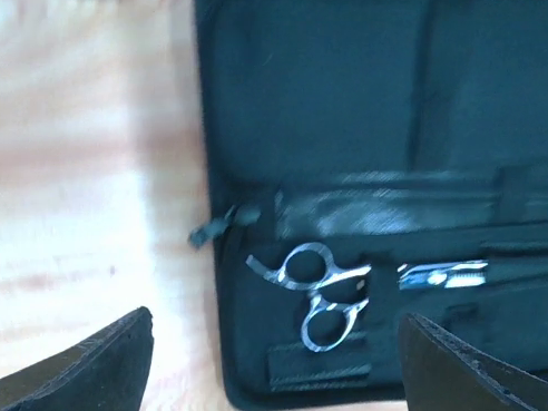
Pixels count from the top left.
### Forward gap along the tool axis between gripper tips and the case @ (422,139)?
The axial distance from the jaws to the case @ (422,139) is 11.9 centimetres.

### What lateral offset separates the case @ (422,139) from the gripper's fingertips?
Laterally, the case @ (422,139) lies away from the gripper tips by 7.2 centimetres to the right.

